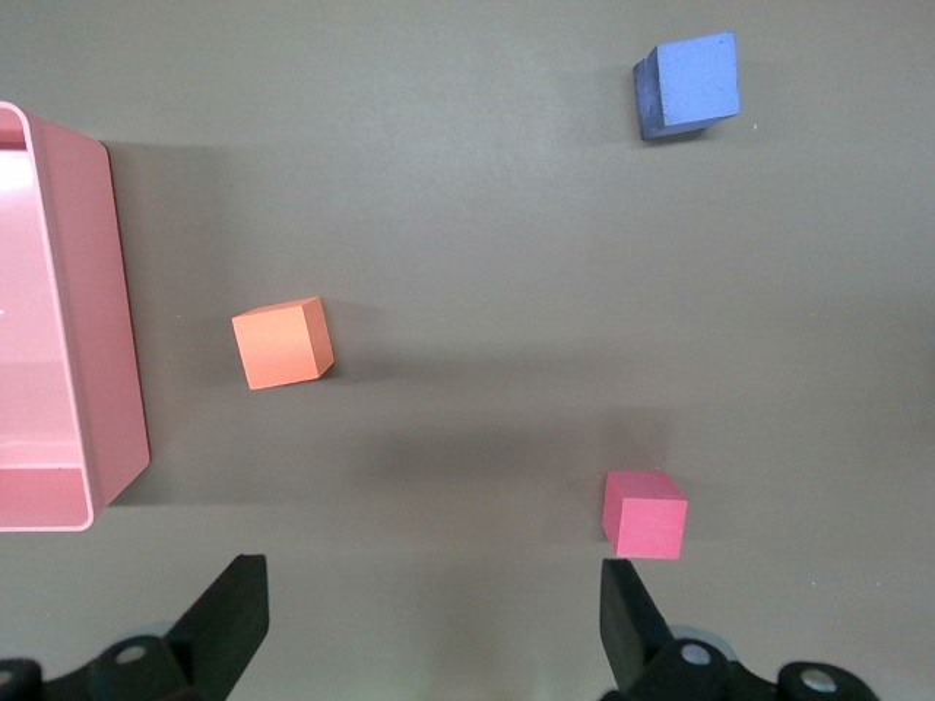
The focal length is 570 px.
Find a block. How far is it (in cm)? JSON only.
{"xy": [687, 79], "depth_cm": 42.2}
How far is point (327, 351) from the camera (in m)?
0.509
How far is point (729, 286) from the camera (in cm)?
51.6
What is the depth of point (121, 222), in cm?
49.6
